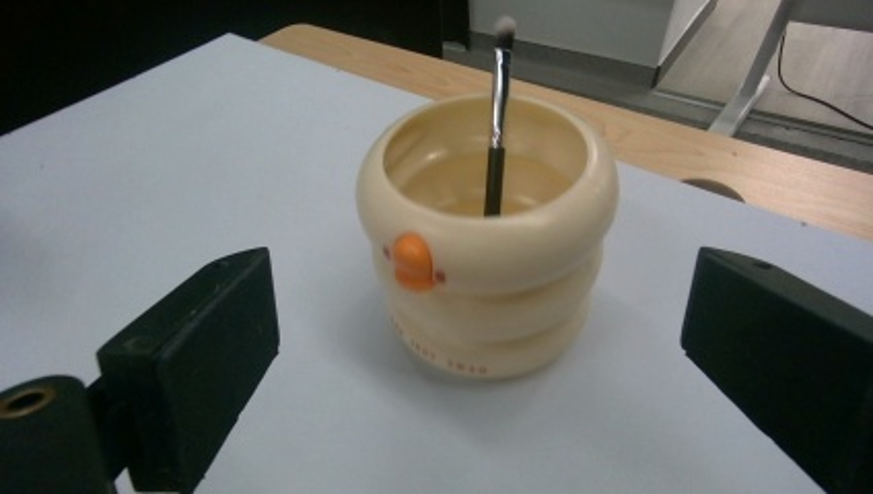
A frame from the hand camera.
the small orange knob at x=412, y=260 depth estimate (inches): 5.9
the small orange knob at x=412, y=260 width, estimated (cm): 1.2
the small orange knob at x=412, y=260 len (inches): 0.8
